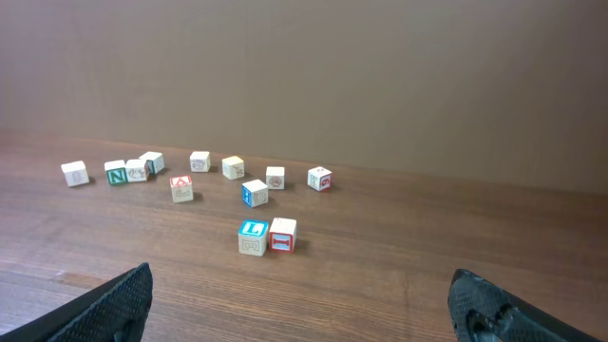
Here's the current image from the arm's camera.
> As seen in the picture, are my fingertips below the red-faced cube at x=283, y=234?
yes
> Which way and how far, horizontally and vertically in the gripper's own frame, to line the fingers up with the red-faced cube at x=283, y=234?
left: 0.023 metres, down: 0.156 metres
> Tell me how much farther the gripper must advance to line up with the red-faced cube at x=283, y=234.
0.238 metres
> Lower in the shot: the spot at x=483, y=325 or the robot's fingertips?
the spot at x=483, y=325
